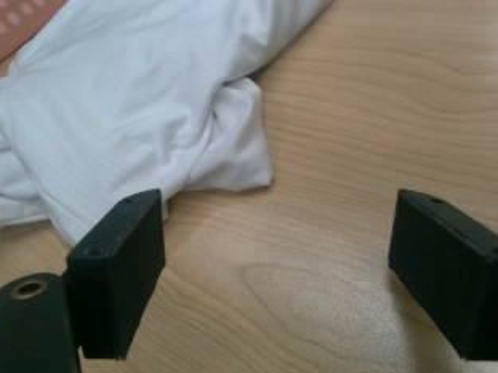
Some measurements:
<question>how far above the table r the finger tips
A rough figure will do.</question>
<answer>18 mm</answer>
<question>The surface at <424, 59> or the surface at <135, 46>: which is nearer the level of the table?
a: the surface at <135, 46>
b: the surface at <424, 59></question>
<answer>b</answer>
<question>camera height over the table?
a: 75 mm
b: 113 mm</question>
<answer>b</answer>
